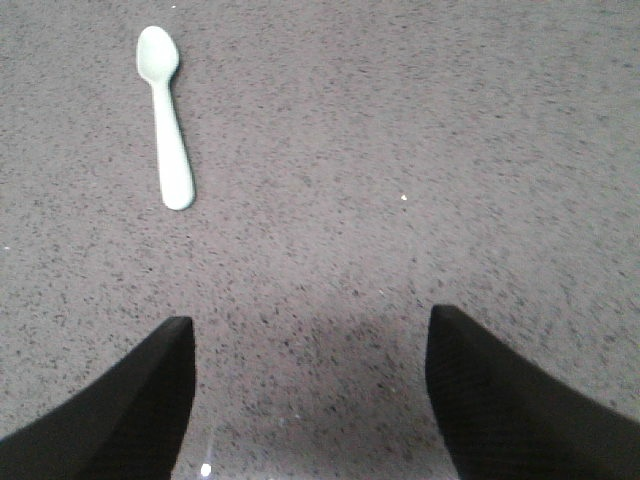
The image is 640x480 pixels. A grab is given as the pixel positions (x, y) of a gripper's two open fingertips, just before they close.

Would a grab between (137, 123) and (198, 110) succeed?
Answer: Yes

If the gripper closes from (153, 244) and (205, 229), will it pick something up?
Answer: No

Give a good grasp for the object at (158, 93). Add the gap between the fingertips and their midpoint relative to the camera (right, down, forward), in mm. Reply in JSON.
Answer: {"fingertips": [[144, 121], [191, 110]], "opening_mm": 36, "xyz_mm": [-104, -76, 369]}

